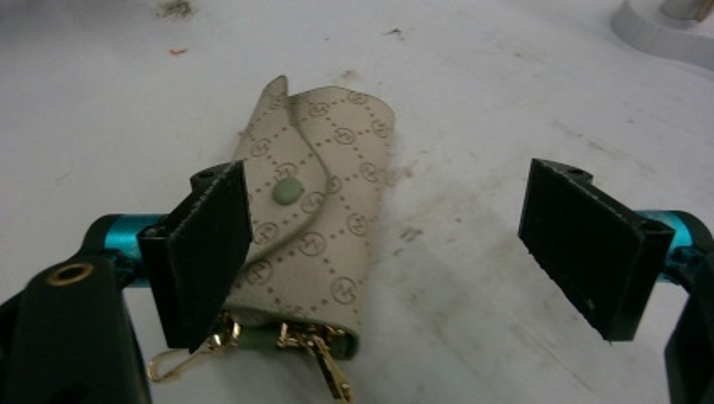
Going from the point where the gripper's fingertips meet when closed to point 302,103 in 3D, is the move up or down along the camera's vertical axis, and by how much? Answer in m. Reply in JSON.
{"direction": "up", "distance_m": 0.048}

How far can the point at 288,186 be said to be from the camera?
123mm

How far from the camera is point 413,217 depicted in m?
0.153

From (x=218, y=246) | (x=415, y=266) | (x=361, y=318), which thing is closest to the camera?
(x=218, y=246)

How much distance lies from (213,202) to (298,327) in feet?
0.186

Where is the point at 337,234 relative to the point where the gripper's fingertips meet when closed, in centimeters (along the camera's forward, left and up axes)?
(1.2, 1.5, -0.5)

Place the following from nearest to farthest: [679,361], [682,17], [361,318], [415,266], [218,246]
[679,361], [218,246], [361,318], [415,266], [682,17]

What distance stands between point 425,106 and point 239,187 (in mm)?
122

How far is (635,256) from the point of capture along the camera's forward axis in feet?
0.224

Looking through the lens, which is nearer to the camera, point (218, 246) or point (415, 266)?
point (218, 246)

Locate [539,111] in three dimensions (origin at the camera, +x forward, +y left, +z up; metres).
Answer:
(0.185, -0.093, 0.046)

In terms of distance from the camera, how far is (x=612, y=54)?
209 mm

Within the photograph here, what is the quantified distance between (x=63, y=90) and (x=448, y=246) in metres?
0.233

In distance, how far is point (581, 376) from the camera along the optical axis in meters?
0.117

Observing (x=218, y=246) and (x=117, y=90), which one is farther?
(x=117, y=90)

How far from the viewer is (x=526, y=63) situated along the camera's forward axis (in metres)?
0.208

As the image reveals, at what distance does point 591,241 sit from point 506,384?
0.204 feet

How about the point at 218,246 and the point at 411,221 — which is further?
the point at 411,221

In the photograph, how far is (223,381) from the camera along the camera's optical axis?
120 mm

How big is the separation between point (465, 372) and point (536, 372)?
0.90 inches

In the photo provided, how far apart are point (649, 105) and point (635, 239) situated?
0.530 ft

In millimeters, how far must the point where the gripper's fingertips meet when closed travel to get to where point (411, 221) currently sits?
42

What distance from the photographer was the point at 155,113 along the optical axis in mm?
197

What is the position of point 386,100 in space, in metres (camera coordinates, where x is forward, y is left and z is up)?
(0.195, -0.016, 0.054)

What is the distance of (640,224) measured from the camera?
0.070m

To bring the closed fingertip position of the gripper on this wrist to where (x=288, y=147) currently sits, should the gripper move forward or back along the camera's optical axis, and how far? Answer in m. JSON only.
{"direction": "forward", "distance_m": 0.022}

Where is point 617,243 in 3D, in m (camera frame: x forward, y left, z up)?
(0.072, -0.052, -0.008)
